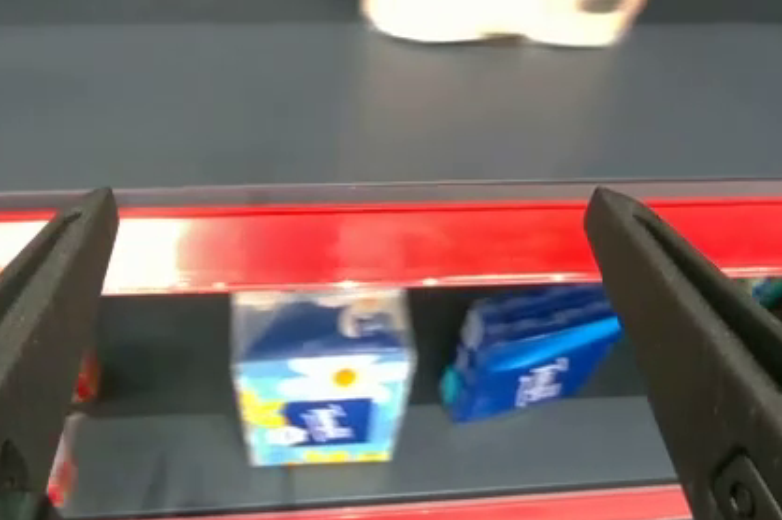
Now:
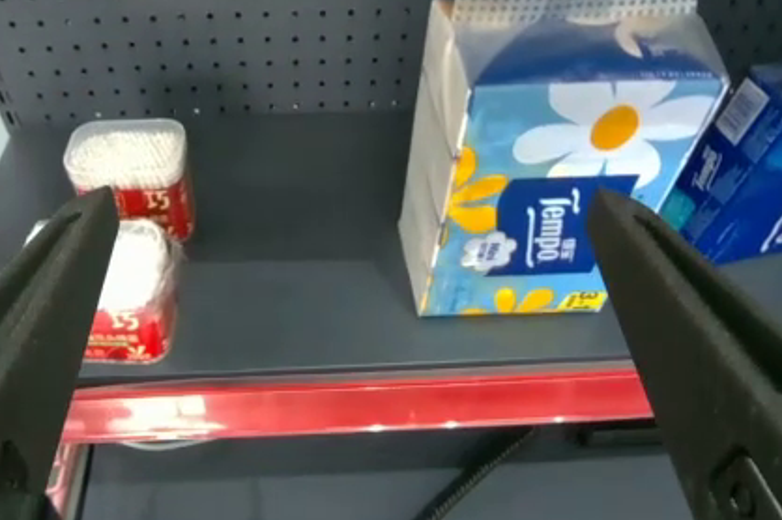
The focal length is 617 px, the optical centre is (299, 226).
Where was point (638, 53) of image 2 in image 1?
[353, 334]
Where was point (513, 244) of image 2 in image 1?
[302, 431]
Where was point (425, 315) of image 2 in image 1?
[255, 465]
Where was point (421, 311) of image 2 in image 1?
[252, 463]
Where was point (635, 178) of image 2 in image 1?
[370, 399]
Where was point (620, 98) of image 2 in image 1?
[340, 365]
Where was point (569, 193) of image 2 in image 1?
[328, 407]
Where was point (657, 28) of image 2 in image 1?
[374, 309]
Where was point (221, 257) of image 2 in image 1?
[113, 413]
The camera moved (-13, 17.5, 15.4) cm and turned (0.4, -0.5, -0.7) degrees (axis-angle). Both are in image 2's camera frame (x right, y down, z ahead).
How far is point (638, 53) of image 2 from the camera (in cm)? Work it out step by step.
In image 1: (353, 334)
Lens distortion: small
With the camera's turn undone = (353, 334) rotated by (-0.4, 0.5, 0.7) degrees = (357, 339)
Parallax in y = 339 − 53 = 286 px
Pixels from centre = 339 − 226 = 113 px
Depth = (focal length × move down − pixels from centre × move ahead) ÷ parallax = (617 × 17.5 − 113 × 15.4) ÷ 286 = (10797.5 − 1740.2) ÷ 286 = 9057.3 ÷ 286 = 31.7 cm
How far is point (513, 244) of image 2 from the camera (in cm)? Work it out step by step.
In image 1: (302, 431)
Lens distortion: small
With the camera's turn undone = (302, 431) rotated by (-0.4, 0.5, 0.7) degrees = (305, 436)
Parallax in x = 305 − 513 = -208 px
Pixels from centre = 305 − 299 = 6 px
Depth = (focal length × move right − pixels from centre × move ahead) ÷ parallax = (617 × (-13) − 6 × 15.4) ÷ (-208) = (-8021 − 92.4) ÷ (-208) = -8113.4 ÷ (-208) = 39.0 cm
